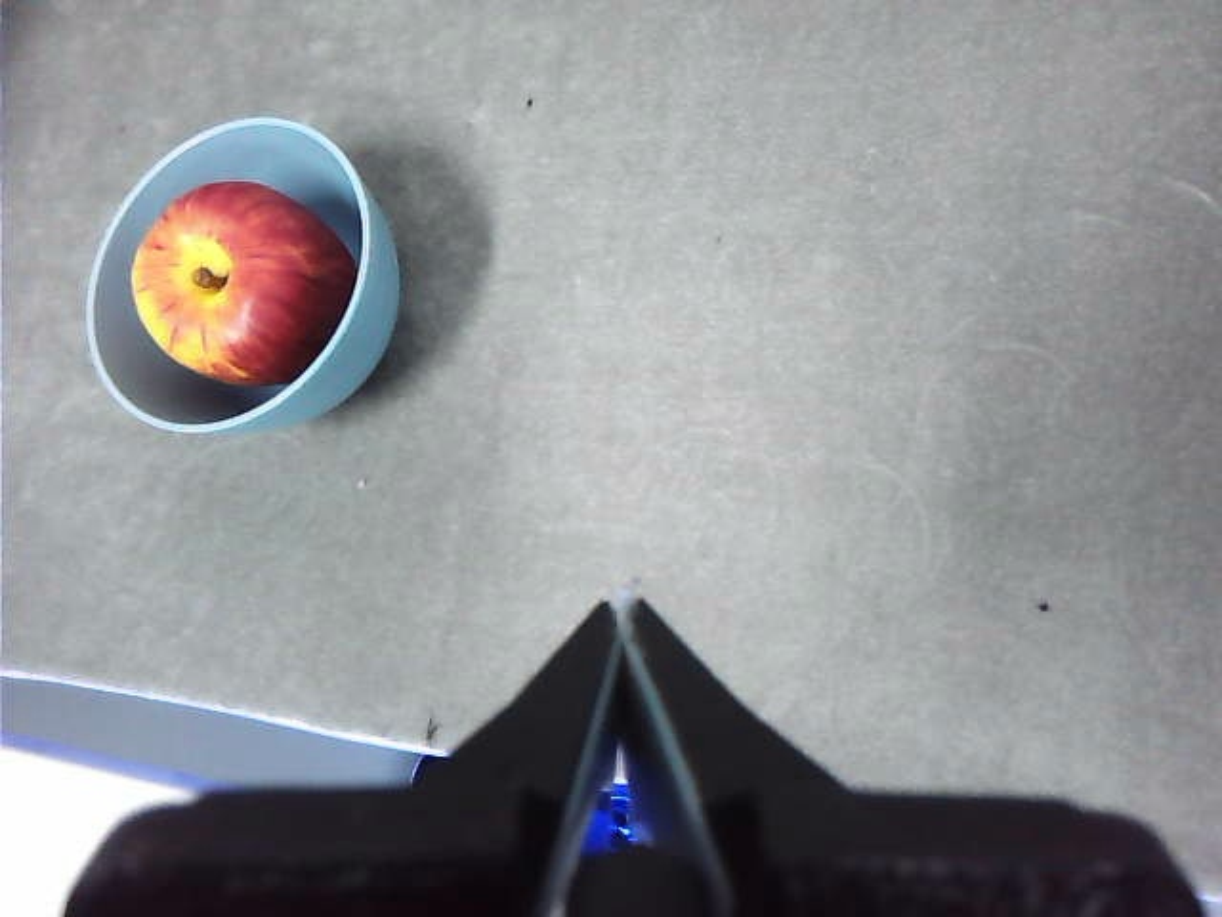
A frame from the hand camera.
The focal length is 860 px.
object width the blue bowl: 11.8cm
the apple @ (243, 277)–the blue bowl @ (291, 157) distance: 6.2cm
